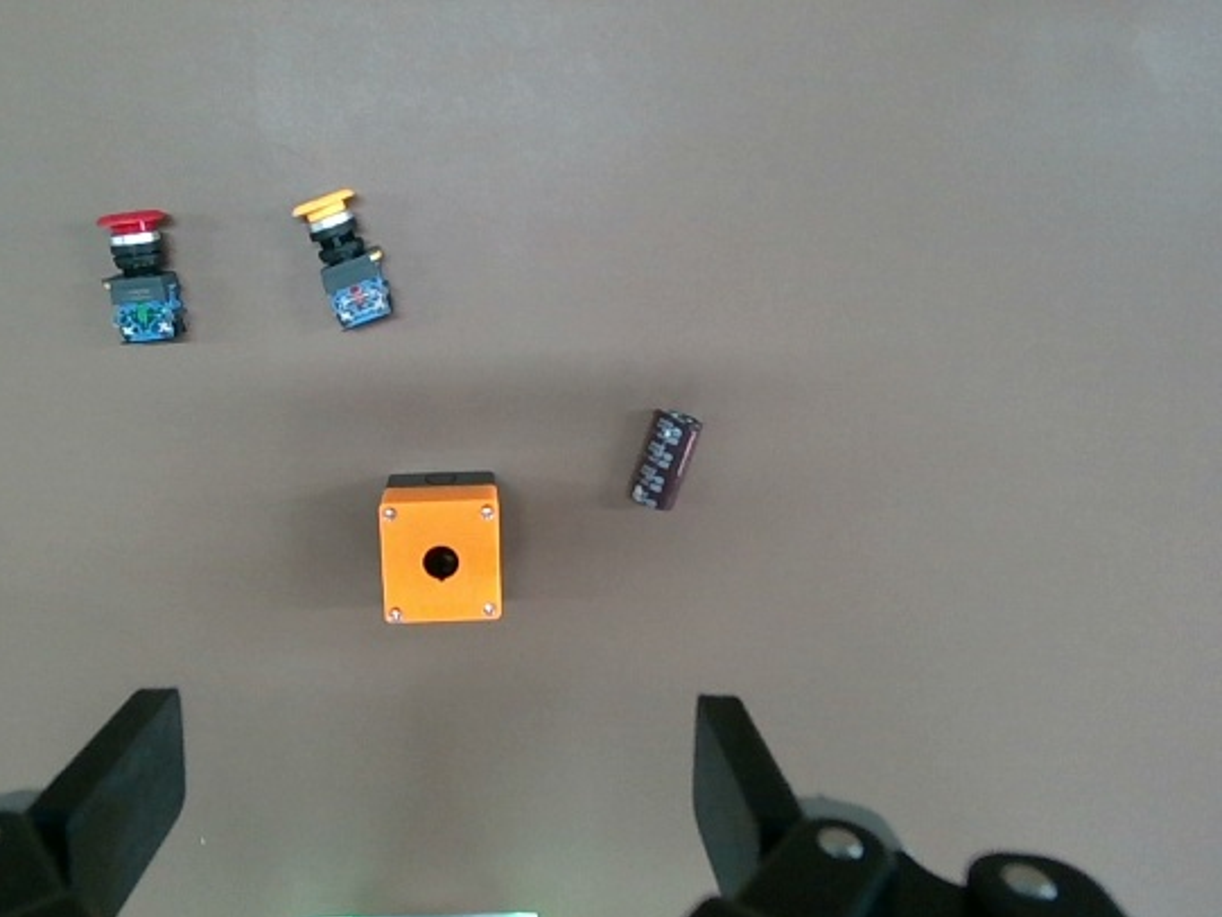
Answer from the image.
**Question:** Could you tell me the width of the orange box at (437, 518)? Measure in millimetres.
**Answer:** My estimate is 71 millimetres.

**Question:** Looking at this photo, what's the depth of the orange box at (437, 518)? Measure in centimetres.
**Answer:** I'd say 52.8 centimetres.

